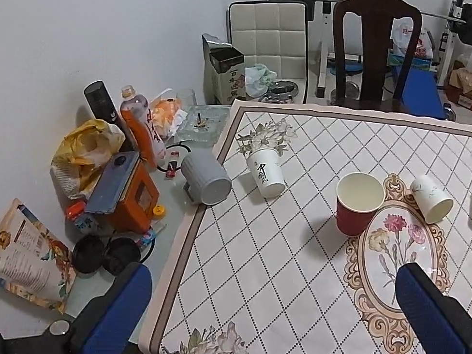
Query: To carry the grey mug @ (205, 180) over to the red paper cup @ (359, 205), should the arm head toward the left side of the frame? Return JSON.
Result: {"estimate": "no"}
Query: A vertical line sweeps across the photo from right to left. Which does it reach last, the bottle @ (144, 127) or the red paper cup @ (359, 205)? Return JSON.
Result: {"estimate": "the bottle"}
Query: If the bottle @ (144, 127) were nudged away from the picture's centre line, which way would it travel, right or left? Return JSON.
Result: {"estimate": "left"}
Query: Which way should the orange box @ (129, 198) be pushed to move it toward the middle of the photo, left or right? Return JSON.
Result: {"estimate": "right"}
